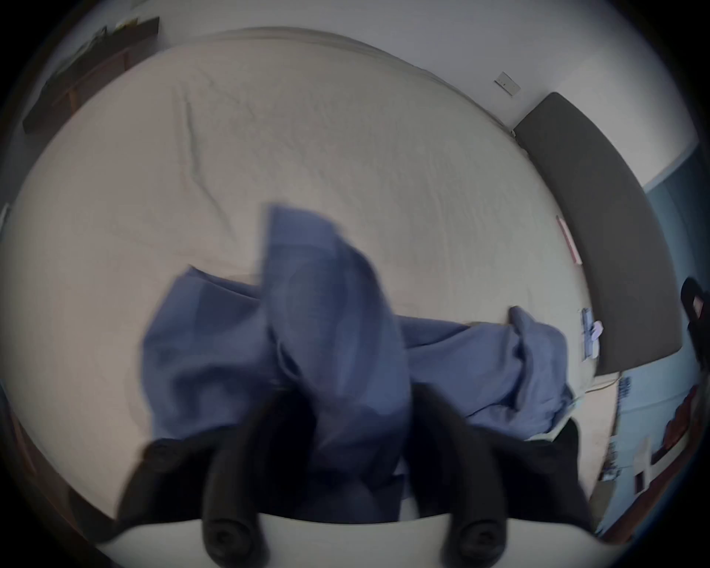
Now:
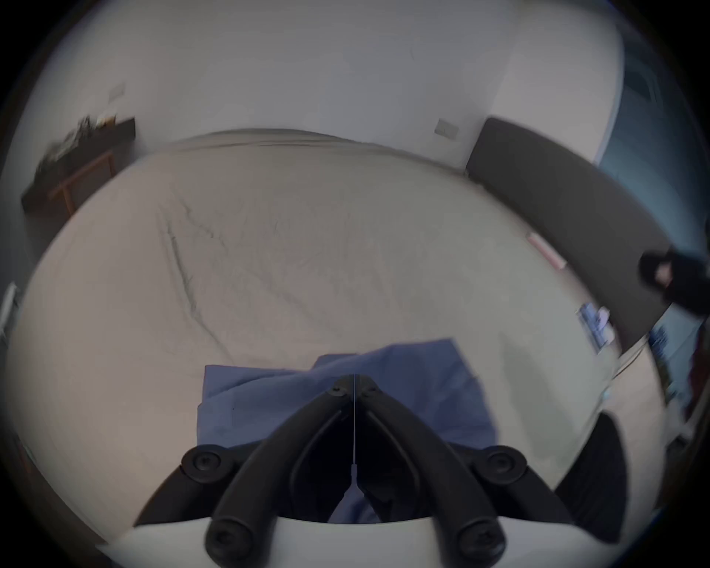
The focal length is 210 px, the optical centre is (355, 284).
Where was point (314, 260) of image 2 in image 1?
[358, 146]
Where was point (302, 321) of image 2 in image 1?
[337, 203]
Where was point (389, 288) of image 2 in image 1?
[437, 200]
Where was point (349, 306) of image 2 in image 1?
[394, 202]
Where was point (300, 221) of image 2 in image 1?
[345, 107]
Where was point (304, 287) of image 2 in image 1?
[344, 168]
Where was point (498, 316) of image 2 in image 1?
[527, 275]
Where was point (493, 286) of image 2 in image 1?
[527, 244]
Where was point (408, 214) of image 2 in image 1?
[459, 142]
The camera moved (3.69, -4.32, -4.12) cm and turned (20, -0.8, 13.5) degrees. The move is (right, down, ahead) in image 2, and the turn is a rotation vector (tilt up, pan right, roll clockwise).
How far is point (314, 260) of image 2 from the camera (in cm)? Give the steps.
Match in image 1: (358, 146)
Lens distortion: too large to triangulate
Depth ~ 29.5 cm
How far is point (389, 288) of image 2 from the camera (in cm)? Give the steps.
Match in image 1: (437, 200)
Lens distortion: too large to triangulate
Depth ~ 28.9 cm
